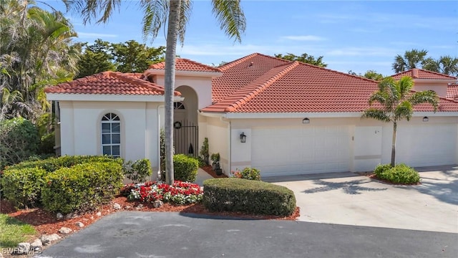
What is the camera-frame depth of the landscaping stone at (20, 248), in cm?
682.0
